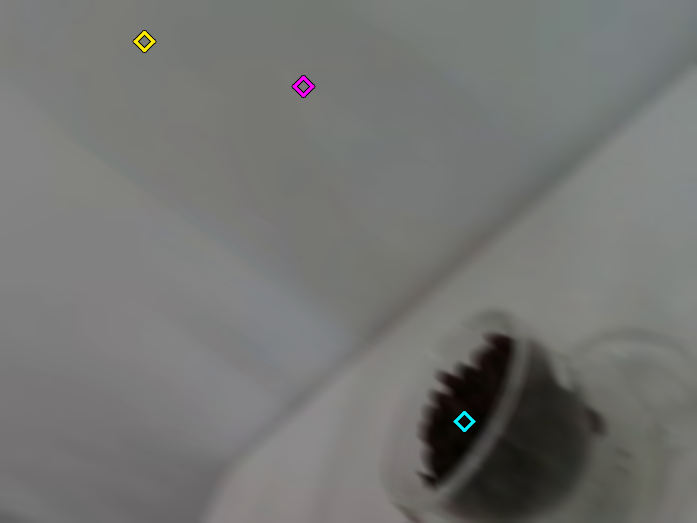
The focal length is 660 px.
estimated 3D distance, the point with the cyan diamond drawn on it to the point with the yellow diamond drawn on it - 40.6 centimetres
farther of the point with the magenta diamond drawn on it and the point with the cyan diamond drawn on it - the point with the magenta diamond drawn on it
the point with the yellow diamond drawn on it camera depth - 52.0 centimetres
